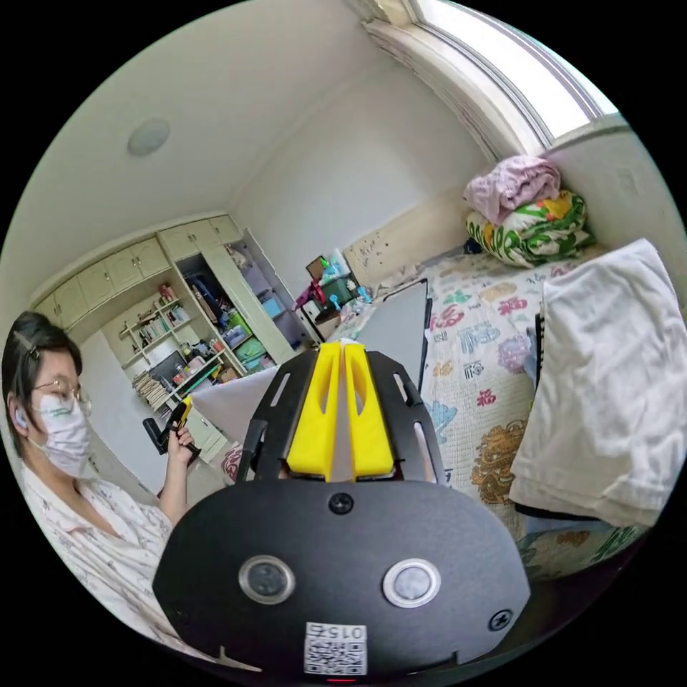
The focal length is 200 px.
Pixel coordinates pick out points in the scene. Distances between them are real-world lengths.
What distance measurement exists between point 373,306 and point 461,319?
4.899ft

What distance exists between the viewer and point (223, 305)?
3.681m

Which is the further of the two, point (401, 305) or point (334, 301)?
point (334, 301)

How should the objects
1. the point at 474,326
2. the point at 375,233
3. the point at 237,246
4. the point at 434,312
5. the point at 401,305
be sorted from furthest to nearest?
the point at 237,246
the point at 375,233
the point at 401,305
the point at 434,312
the point at 474,326

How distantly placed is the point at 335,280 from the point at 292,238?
1358mm

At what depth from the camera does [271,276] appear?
4.270 m

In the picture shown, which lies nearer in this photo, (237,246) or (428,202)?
(428,202)

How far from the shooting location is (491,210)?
1.122 meters

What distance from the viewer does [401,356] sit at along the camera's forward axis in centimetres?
107.4

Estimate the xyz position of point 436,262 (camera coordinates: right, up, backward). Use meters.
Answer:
(1.332, 1.273, -2.589)

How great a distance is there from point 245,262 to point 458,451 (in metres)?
5.033

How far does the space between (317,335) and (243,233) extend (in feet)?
9.746

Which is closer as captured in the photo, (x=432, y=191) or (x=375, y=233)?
(x=432, y=191)

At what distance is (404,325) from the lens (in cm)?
141.4

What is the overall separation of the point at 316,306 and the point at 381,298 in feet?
4.681

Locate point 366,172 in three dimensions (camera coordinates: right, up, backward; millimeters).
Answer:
(329, 2725, -2383)

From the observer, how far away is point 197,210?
9.494 feet

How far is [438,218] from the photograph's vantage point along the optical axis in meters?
2.407

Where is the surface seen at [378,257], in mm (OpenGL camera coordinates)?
(557, 1533, -3129)

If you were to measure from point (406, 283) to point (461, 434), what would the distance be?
2.372 m

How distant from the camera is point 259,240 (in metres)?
3.811

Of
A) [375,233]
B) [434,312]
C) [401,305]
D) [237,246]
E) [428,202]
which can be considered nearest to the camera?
[434,312]

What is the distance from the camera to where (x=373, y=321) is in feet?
6.349
